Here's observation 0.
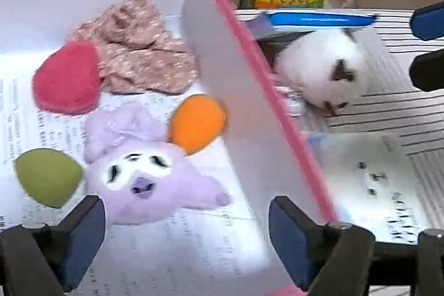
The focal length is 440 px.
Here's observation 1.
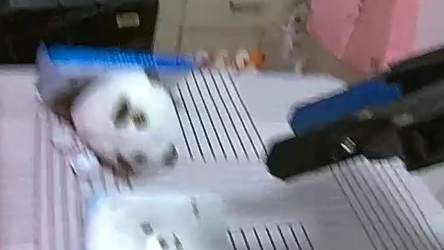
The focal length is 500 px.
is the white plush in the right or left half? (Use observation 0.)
right

